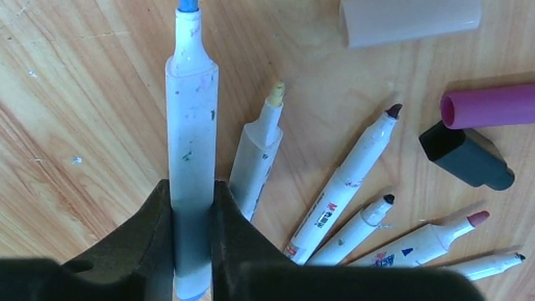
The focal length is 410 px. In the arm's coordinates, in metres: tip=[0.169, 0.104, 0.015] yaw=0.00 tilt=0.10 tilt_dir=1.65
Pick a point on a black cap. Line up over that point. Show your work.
Black cap: pixel (463, 152)
Going straight down, the gripper lands at: (195, 192)
Gap right in the image ~ 0.082 m
Gap up in the image ~ 0.030 m
Image right, in the arm's axes = (cos(yaw), sin(yaw)) = (cos(0.00), sin(0.00)) = (1.000, 0.000)
Image up, in the arm's axes = (-sin(yaw), cos(yaw)) = (0.000, 1.000)
Move = gap right * image right + gap up * image up = 0.082 * (1.000, 0.000) + 0.030 * (0.000, 1.000) = (0.082, 0.030) m
Goal = tip + move = (0.169, 0.104) + (0.082, 0.030) = (0.251, 0.134) m
Distance to move = sqrt(0.082**2 + 0.030**2) = 0.087 m
Lined up before the move (within 0.02 m)? 0.087 >= 0.02, so no
